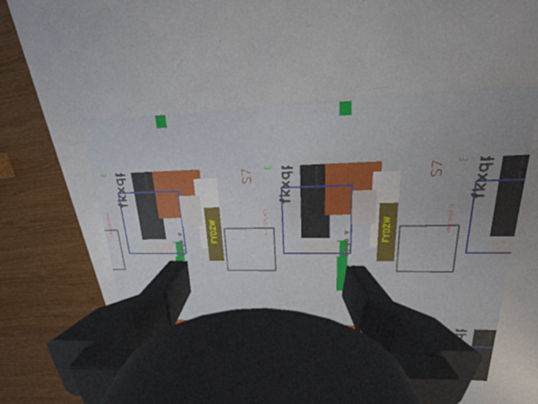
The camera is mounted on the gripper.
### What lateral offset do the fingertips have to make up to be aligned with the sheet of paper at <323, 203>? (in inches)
I'd say 1.5 inches to the right.

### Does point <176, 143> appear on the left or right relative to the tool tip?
Confirmed: left.

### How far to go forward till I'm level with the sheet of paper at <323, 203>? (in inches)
Approx. 2.2 inches.

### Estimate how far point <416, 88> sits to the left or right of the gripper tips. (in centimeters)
9.1 centimeters to the right or so.

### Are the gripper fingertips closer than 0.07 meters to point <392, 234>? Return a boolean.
False

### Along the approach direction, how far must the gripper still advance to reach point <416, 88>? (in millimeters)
61 millimeters ahead.

